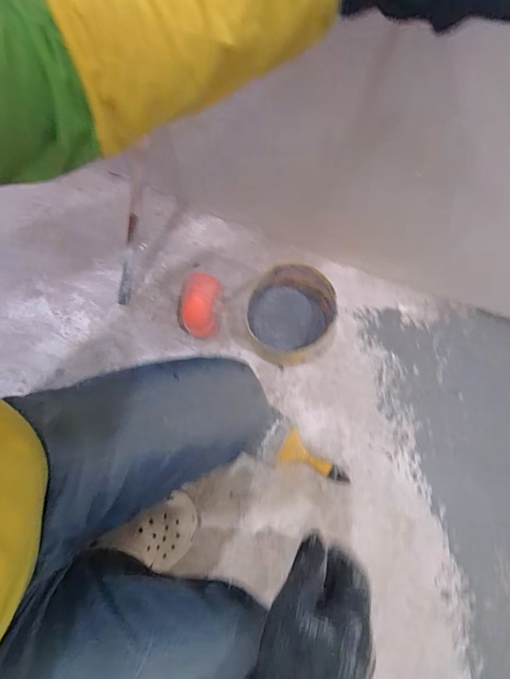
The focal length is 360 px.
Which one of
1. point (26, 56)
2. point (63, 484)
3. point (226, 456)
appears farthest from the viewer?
point (226, 456)

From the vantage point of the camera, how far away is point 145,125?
0.297 meters

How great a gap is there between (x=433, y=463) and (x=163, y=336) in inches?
24.64

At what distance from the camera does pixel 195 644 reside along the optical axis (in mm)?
295

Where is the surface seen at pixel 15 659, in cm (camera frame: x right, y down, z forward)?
(-20.2, 27.0, 30.4)

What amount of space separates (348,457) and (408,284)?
0.395 meters

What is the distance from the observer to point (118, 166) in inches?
32.79

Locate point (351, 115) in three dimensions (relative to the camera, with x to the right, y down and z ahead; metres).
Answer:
(0.122, -0.282, 0.454)

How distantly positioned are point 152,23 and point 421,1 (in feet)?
0.639

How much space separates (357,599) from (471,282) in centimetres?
66.3

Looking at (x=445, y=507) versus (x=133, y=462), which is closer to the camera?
(x=133, y=462)

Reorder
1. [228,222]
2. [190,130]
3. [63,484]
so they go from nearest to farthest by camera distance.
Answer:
1. [63,484]
2. [190,130]
3. [228,222]

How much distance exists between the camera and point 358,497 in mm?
716

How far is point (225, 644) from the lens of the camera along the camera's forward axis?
296 millimetres

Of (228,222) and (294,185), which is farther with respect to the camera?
(228,222)

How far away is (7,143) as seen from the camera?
270 mm

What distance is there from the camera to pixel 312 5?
0.788 feet

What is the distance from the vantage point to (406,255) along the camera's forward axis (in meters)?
0.737

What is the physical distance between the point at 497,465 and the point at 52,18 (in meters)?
0.927

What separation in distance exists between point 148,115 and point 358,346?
2.031 ft

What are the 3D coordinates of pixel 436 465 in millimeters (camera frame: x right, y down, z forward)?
(375, 262, 746)

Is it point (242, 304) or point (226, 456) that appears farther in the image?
point (242, 304)

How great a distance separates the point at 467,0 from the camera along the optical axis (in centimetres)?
25.5
